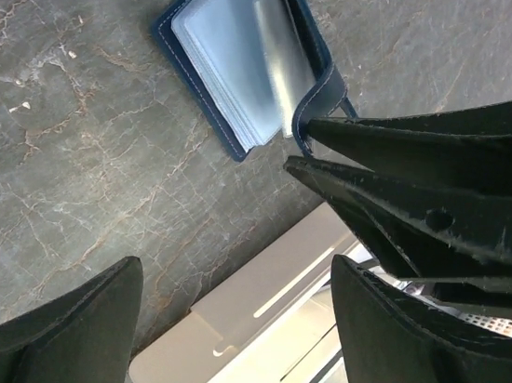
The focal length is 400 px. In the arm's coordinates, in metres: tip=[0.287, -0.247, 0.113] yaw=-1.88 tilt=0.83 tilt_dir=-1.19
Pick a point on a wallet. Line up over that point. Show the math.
Wallet: at (243, 46)
Where the gripper would land: (115, 190)
Gap right in the image ≈ 0.082 m
Gap up in the image ≈ 0.073 m
Image right, in the arm's axes = (cos(yaw), sin(yaw)) = (cos(-1.88), sin(-1.88)) = (-0.304, -0.953)
Image up, in the arm's axes = (-sin(yaw), cos(yaw)) = (0.953, -0.304)
Move = gap right × image right + gap up × image up = 0.082 × (-0.304, -0.953) + 0.073 × (0.953, -0.304) = (0.045, -0.100) m
New position = tip + move = (0.287, -0.247) + (0.045, -0.100) = (0.332, -0.347) m
Length of the move = √(0.045² + (-0.100)²) = 0.110 m
Lined up before the move (within 0.02 m)? 0.110 ≥ 0.02, so no
